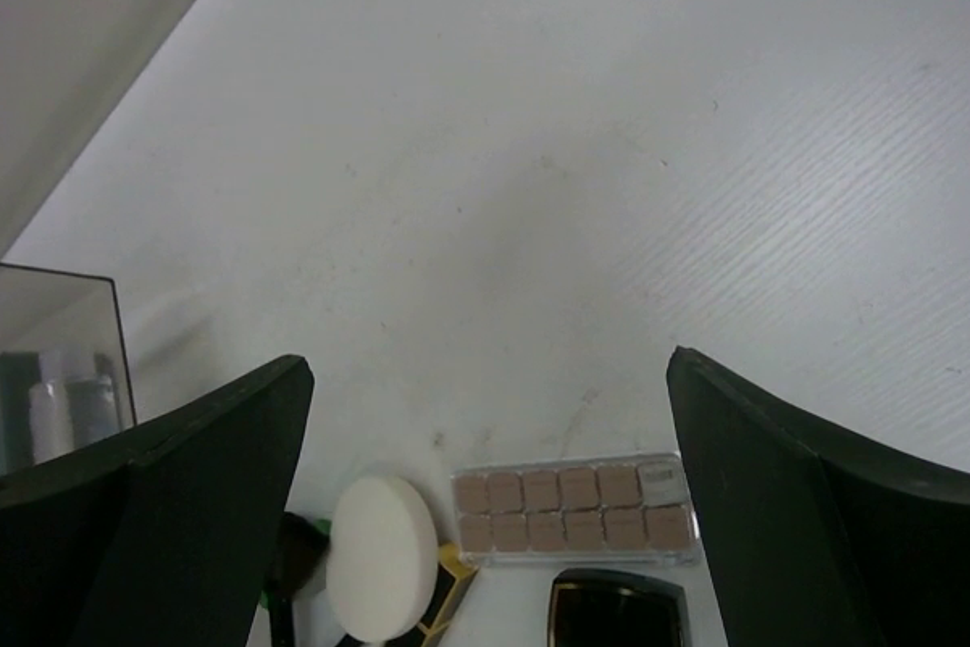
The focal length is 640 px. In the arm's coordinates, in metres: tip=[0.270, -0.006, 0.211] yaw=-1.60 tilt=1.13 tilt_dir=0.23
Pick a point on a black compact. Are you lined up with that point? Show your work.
Black compact: at (612, 618)
Where the gripper would land, going straight down: (686, 384)
Error right in the picture ≈ -0.037 m
Error up in the picture ≈ -0.107 m
Picture right, in the arm's axes = (cos(yaw), sin(yaw)) = (cos(-1.60), sin(-1.60)) = (-0.029, -1.000)
Picture up, in the arm's axes = (-sin(yaw), cos(yaw)) = (1.000, -0.029)
Move = error right × picture right + error up × picture up = -0.037 × (-0.029, -1.000) + (-0.107) × (1.000, -0.029) = (-0.106, 0.040) m
Target = tip + move = (0.270, -0.006) + (-0.106, 0.040) = (0.164, 0.034) m
Distance to move = √((-0.106)² + 0.040²) = 0.113 m
Lined up (within 0.02 m)? 0.113 ≥ 0.02, so no
